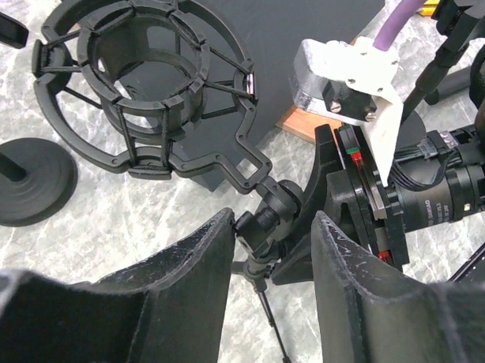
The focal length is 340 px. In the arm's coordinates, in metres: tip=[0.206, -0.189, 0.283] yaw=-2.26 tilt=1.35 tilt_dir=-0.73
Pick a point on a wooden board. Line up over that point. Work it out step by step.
Wooden board: at (298, 122)
Spot straight below the gripper: (244, 294)
Gap right in the image ≈ 0.060 m
Gap up in the image ≈ 0.229 m
Image right, in the arm's axes = (cos(yaw), sin(yaw)) = (cos(-2.26), sin(-2.26)) = (-0.636, -0.772)
Image up, in the arm's axes = (-sin(yaw), cos(yaw)) = (0.772, -0.636)
Move = gap right × image right + gap up × image up = 0.060 × (-0.636, -0.772) + 0.229 × (0.772, -0.636) = (0.139, -0.192) m
New position = tip + move = (0.206, -0.189) + (0.139, -0.192) = (0.345, -0.381) m
Length of the move = √(0.139² + (-0.192)²) = 0.237 m
Lined up before the move (within 0.02 m)? 0.237 ≥ 0.02, so no
